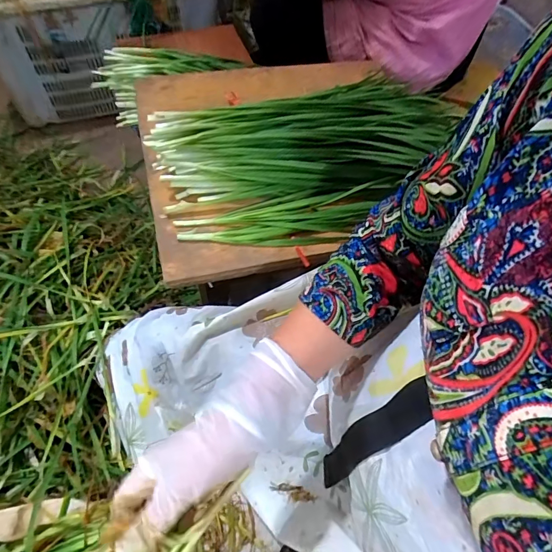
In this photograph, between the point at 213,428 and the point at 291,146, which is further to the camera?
the point at 291,146

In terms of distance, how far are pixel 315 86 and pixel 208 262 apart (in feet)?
1.190

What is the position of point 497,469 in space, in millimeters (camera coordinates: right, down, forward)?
(103, 90, 190)

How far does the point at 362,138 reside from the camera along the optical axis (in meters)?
0.560

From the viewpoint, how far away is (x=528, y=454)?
0.594 ft

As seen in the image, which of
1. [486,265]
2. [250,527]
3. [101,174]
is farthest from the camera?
[101,174]

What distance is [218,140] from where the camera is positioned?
1.693 feet

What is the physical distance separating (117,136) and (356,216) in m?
0.876

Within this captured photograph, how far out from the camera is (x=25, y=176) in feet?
3.410

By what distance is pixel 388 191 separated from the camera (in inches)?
22.11

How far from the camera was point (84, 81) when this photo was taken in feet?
3.536

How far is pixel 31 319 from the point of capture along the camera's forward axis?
2.360ft

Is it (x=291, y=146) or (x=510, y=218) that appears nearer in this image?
(x=510, y=218)

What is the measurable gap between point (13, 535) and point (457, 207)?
516mm

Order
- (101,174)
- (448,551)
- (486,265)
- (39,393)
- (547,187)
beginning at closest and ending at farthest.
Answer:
(547,187) → (486,265) → (448,551) → (39,393) → (101,174)

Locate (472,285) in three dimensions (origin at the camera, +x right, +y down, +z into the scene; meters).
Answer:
(0.103, 0.005, 0.214)

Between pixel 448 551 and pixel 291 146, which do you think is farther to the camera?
pixel 291 146

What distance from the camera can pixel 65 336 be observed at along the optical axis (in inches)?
28.50

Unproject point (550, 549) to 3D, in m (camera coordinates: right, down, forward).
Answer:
(0.108, 0.108, 0.161)

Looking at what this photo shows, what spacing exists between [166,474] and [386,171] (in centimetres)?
45.9

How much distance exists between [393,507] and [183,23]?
1.126 m

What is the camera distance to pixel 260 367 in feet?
1.053

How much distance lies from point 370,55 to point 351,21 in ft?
0.247
